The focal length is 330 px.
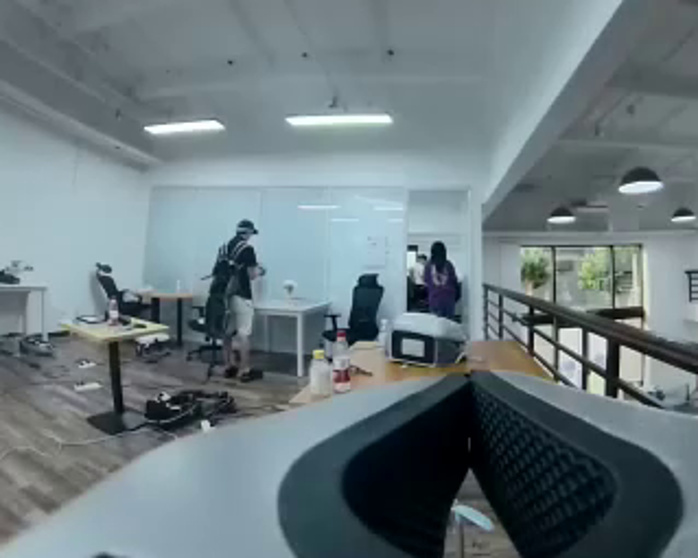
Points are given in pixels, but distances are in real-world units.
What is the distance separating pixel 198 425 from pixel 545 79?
3475 mm

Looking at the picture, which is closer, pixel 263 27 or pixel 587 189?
pixel 263 27

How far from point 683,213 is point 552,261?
126.30 inches

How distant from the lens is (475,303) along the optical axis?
4590 mm

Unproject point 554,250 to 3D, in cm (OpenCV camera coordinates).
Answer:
(416.5, -45.8, 592.0)

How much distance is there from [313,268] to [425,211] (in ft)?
6.51

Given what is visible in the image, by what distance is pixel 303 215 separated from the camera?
4976 millimetres

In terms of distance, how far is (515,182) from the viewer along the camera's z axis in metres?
3.06

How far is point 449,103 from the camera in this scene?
408.0 centimetres

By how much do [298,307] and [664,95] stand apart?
545.2 centimetres

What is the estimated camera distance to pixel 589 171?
526.0cm

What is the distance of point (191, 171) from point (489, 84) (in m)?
4.89

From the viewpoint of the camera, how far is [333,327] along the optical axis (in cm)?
447.8

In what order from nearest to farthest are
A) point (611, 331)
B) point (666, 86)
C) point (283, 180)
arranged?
point (611, 331) < point (666, 86) < point (283, 180)

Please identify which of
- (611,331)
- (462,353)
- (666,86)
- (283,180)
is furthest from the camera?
(283,180)

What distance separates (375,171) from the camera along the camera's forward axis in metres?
4.67

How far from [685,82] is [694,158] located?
2.69 metres

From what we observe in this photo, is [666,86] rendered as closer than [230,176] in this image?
Yes

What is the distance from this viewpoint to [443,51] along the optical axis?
315.0 cm

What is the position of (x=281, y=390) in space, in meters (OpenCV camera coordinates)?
(-0.708, 1.124, 3.552)

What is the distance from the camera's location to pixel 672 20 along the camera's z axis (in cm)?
152.9

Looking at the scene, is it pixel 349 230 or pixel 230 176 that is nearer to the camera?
pixel 349 230

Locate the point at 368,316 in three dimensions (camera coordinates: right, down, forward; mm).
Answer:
(235, 465, 4270)
